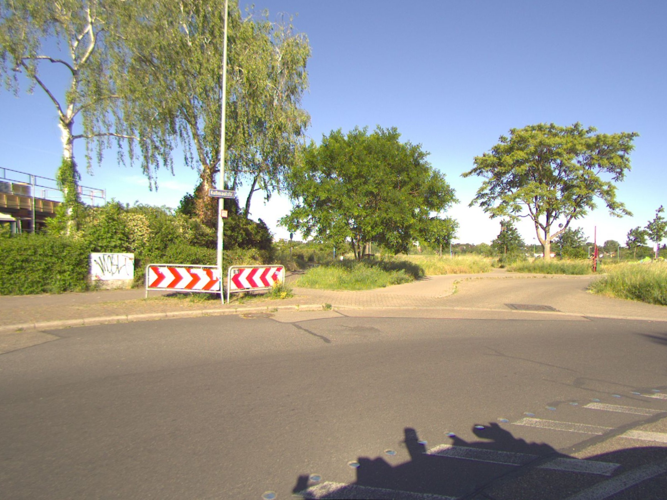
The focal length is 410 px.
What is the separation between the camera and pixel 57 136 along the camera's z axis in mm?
12640

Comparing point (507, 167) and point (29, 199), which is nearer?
point (29, 199)

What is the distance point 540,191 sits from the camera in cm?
2996

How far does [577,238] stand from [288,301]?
270 ft

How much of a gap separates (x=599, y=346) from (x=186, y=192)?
79.0 feet

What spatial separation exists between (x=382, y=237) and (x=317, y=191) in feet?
11.0

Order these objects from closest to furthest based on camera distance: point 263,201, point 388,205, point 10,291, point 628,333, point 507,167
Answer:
1. point 628,333
2. point 10,291
3. point 388,205
4. point 263,201
5. point 507,167

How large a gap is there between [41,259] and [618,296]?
1926 cm

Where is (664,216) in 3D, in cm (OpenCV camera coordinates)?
(2729, -269, 3295)

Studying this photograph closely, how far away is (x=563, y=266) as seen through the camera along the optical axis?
100 ft

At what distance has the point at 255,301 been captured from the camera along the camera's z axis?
10654mm

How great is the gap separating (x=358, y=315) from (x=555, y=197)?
1287 inches

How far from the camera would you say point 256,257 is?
2198 centimetres

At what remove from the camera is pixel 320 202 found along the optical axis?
16.6m

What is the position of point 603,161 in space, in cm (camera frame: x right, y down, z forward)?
(1986, -623, 2954)

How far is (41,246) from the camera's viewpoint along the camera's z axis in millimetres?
11594

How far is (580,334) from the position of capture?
7233 millimetres

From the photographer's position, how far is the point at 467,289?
15976 mm

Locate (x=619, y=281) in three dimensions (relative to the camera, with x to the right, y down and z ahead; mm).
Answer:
(12174, 1305, 17043)

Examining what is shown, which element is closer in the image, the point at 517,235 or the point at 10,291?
the point at 10,291

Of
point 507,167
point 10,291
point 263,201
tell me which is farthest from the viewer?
point 507,167

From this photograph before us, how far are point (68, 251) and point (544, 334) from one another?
1236 centimetres

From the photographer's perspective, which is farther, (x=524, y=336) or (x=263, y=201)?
(x=263, y=201)
